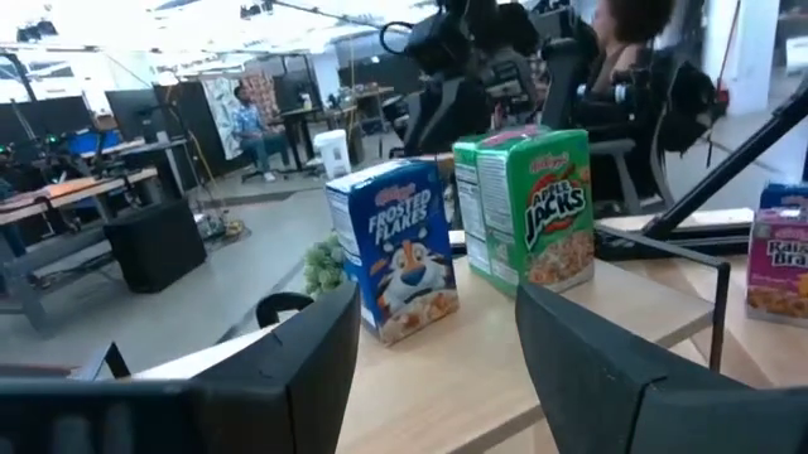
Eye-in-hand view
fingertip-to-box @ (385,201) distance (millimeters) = 171
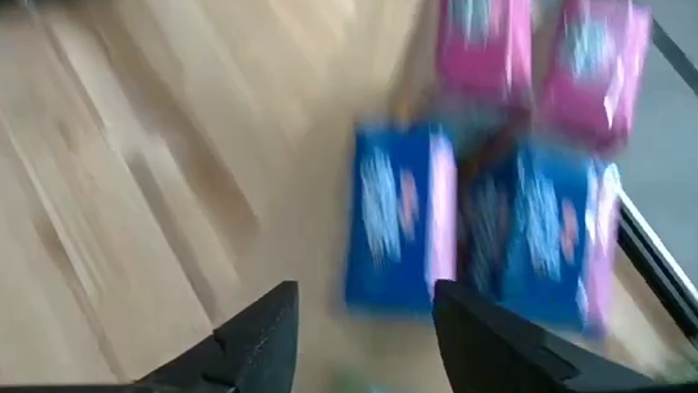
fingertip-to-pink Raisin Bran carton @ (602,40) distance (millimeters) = 153
